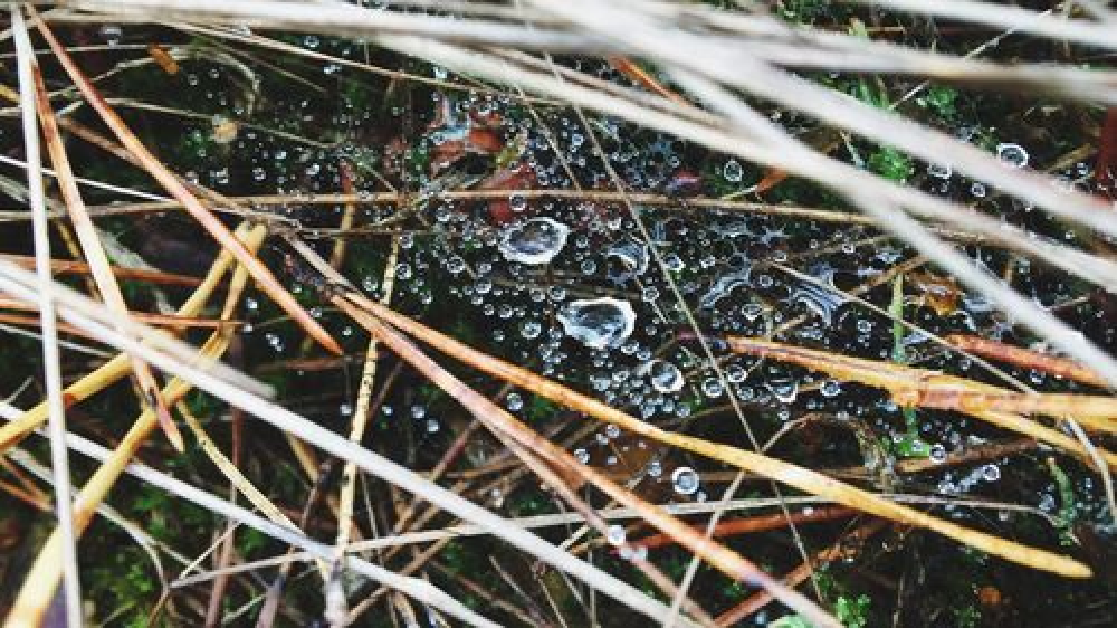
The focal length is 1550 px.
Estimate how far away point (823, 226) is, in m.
0.11
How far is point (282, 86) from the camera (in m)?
0.12
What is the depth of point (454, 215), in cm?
11.1
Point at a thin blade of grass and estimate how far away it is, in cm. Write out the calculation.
Pixel: (729, 454)
Edge pixels: (347, 293), (1084, 575)
Apparent span = √((1084 − 347)² + (575 − 293)²) = 789 px
Actual span ≈ 4.9 cm
Depth = focal length × actual span ÷ apparent span = 1550 × 4.9 ÷ 789 = 9.6 cm
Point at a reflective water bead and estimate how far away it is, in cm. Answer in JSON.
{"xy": [599, 322], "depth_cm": 10.8}
